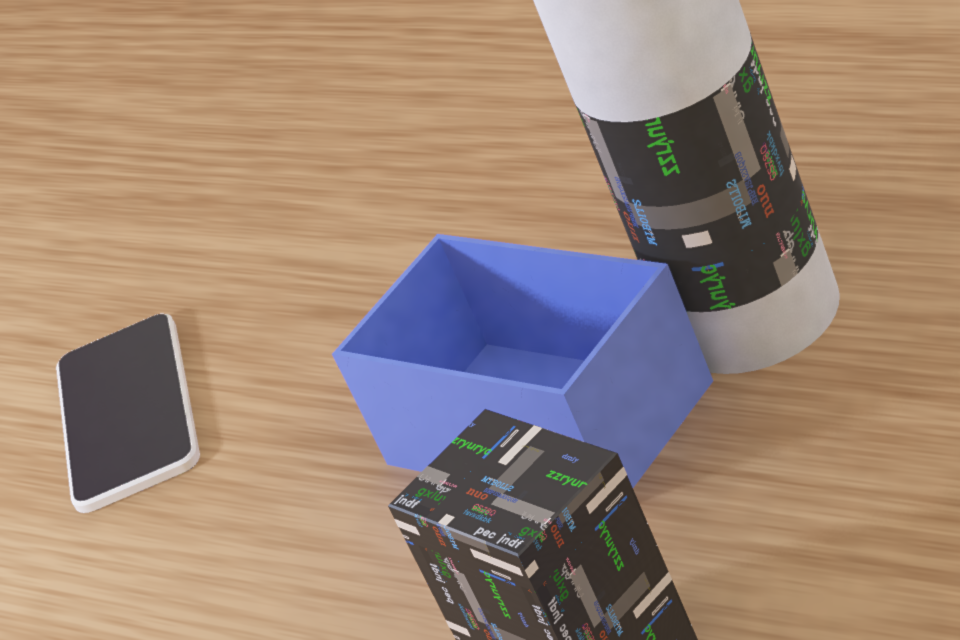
Q1. camera-to-bin located at (525, 341) minus camera-to-point at (442, 486)? Measure in meters. Roughly is fine. Format: JSON
A1. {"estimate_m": 0.26}

Q2. Depth reading at the phone located at (126, 413)? Measure in meters. Roughly is fine. Format: JSON
A2. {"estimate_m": 1.40}

Q3. In this picture, how far from the camera is the point at (499, 585)? Measure in meters. Roughly is fine. Format: JSON
A3. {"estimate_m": 1.04}

Q4. quick q: the point at (602, 488) under 2.5 meters from the cam? Format: JSON
A4. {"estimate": true}

